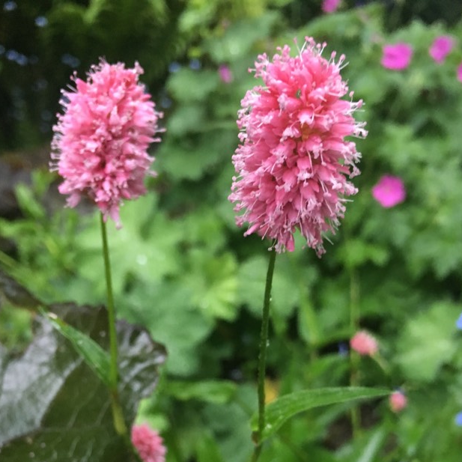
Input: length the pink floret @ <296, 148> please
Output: 4.8 centimeters
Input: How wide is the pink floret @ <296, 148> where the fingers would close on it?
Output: 2.7 centimeters
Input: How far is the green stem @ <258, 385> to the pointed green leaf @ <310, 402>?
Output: 1.4 centimeters
